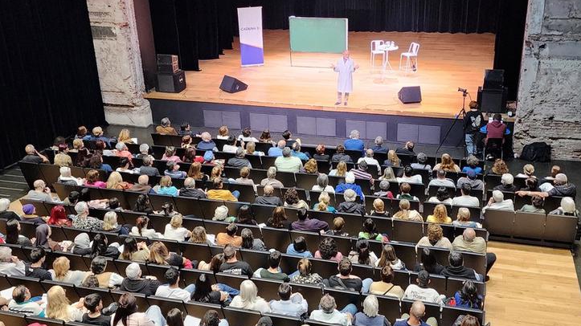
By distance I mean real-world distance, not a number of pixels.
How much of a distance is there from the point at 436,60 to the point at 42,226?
12.4m

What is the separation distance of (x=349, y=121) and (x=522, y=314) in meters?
7.04

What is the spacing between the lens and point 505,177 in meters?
9.12

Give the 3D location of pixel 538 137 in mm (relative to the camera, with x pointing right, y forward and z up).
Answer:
(5208, 12358, 531)

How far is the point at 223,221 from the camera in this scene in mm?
8310

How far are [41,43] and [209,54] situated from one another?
18.6ft

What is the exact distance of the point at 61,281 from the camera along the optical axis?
6790 millimetres

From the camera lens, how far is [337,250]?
7496 mm

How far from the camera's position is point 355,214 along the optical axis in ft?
27.2

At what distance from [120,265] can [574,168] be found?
9.23 metres

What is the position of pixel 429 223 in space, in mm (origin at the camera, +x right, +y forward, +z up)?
(1805, 7696, -786)

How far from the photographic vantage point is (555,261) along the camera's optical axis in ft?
28.2

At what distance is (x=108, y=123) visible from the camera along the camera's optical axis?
15.4 meters

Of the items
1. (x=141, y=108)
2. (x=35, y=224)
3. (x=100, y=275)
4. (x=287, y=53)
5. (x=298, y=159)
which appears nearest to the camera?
(x=100, y=275)

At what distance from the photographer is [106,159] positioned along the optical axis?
10975 mm

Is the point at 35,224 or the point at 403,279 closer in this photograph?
the point at 403,279

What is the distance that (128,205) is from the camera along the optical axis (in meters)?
9.46

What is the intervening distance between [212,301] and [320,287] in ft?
3.80

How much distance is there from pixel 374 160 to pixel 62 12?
8.01 meters

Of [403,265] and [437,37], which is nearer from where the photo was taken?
[403,265]

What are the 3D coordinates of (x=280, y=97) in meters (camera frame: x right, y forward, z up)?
(-0.24, 14.31, 1.56)

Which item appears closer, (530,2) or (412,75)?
(530,2)

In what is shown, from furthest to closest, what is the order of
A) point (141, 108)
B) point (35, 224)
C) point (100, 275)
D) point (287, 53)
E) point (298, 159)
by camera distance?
point (287, 53)
point (141, 108)
point (298, 159)
point (35, 224)
point (100, 275)
